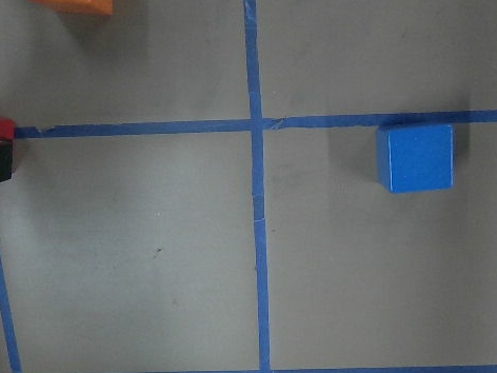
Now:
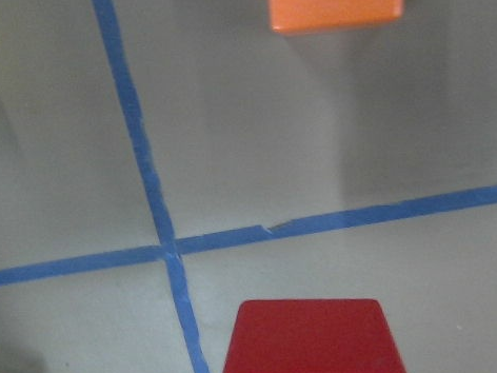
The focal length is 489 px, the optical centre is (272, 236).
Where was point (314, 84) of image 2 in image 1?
[71, 42]
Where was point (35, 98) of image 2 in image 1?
out of view
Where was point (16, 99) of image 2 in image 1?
out of view
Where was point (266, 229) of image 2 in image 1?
[38, 129]
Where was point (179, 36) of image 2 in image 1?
out of view
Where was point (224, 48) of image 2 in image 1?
[20, 12]
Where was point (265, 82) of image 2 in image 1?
[43, 36]
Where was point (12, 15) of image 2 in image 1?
out of view
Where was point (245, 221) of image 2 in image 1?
[25, 123]
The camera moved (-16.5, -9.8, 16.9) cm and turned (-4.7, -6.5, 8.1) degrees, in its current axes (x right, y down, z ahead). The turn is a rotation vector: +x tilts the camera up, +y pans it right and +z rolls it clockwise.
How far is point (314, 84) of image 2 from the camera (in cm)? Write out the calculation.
Same point in image 1: (71, 42)
Lens distortion: small
With the camera's turn undone = (71, 42) rotated by (4.7, 6.5, -8.1) degrees = (100, 30)
Shift in x = 100 − 314 = -214 px
Pixels from centre = 100 − 272 = -172 px
Depth = (focal length × move right − pixels from centre × move ahead) ÷ shift = (489 × (-16.5) − (-172) × 16.9) ÷ (-214) = (-8068.5 − (-2906.8)) ÷ (-214) = -5161.7 ÷ (-214) = 24.1 cm
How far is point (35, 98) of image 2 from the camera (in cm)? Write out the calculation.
Same point in image 1: out of view, so can't triangulate
Estimated depth ≈ 25.6 cm
